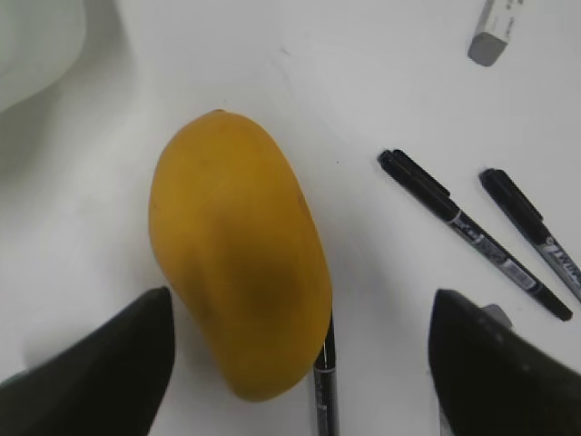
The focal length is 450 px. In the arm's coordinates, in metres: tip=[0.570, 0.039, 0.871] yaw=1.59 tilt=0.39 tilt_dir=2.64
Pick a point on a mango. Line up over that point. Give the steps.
Mango: at (237, 244)
Where the gripper would land: (277, 289)
Gap right in the image ~ -0.014 m
Gap up in the image ~ 0.015 m
Image right, in the arm's axes = (cos(yaw), sin(yaw)) = (cos(1.59), sin(1.59)) = (-0.019, 1.000)
Image up, in the arm's axes = (-sin(yaw), cos(yaw)) = (-1.000, -0.019)
Move = gap right * image right + gap up * image up = -0.014 * (-0.019, 1.000) + 0.015 * (-1.000, -0.019) = (-0.015, -0.014) m
Goal = tip + move = (0.570, 0.039) + (-0.015, -0.014) = (0.555, 0.025) m
Length of the move = sqrt((-0.015)**2 + (-0.014)**2) = 0.021 m
Lined up already (within 0.02 m)? 0.021 >= 0.02, so no
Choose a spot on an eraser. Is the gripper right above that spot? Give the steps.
Eraser: at (491, 40)
Where the gripper would land: (277, 289)
Gap right in the image ~ 0.122 m
Gap up in the image ~ 0.111 m
Image right, in the arm's axes = (cos(yaw), sin(yaw)) = (cos(1.59), sin(1.59)) = (-0.019, 1.000)
Image up, in the arm's axes = (-sin(yaw), cos(yaw)) = (-1.000, -0.019)
Move = gap right * image right + gap up * image up = 0.122 * (-0.019, 1.000) + 0.111 * (-1.000, -0.019) = (-0.113, 0.120) m
Goal = tip + move = (0.570, 0.039) + (-0.113, 0.120) = (0.457, 0.159) m
Length of the move = sqrt((-0.113)**2 + 0.120**2) = 0.165 m
Lined up (within 0.02 m)? 0.165 >= 0.02, so no
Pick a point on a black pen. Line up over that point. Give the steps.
Black pen: at (398, 165)
Where the gripper would land: (277, 289)
Gap right in the image ~ 0.071 m
Gap up in the image ~ 0.046 m
Image right, in the arm's axes = (cos(yaw), sin(yaw)) = (cos(1.59), sin(1.59)) = (-0.019, 1.000)
Image up, in the arm's axes = (-sin(yaw), cos(yaw)) = (-1.000, -0.019)
Move = gap right * image right + gap up * image up = 0.071 * (-0.019, 1.000) + 0.046 * (-1.000, -0.019) = (-0.047, 0.070) m
Goal = tip + move = (0.570, 0.039) + (-0.047, 0.070) = (0.523, 0.109) m
Length of the move = sqrt((-0.047)**2 + 0.070**2) = 0.084 m
Lined up already (within 0.02 m)? 0.084 >= 0.02, so no
